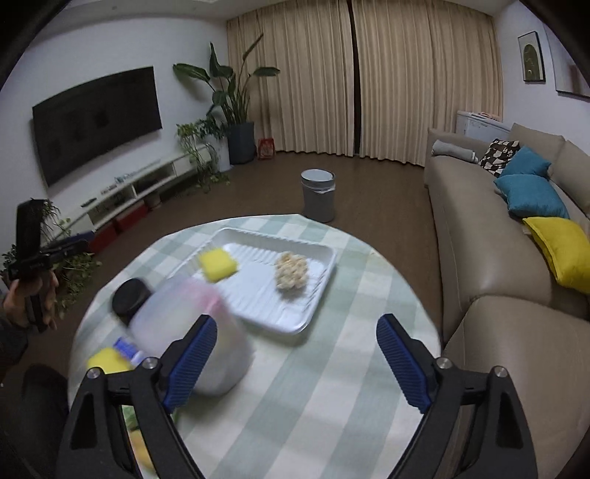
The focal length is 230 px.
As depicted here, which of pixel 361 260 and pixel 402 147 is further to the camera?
pixel 402 147

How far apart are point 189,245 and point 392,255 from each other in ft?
3.20

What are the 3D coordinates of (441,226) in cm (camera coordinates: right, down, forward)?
(77.2, -15.5, 101.4)

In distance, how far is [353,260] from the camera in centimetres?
42.7

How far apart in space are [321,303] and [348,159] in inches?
100.61

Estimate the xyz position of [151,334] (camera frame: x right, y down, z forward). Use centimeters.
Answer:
(-14.4, 7.8, 18.3)

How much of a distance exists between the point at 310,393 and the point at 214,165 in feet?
8.44

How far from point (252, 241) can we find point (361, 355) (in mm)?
320

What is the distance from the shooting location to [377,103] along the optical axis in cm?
206.3

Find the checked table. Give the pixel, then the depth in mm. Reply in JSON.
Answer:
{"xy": [332, 405], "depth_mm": 226}

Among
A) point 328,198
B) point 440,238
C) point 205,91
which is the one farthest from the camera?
point 205,91

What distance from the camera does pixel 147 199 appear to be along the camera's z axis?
5.888 feet

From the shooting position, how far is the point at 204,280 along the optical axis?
1.358 feet

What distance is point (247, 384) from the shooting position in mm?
254

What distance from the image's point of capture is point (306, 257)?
441 mm

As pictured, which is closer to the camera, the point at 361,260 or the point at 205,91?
the point at 361,260

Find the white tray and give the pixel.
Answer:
(295, 324)

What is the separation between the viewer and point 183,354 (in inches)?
3.05

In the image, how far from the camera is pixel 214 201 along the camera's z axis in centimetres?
184.1
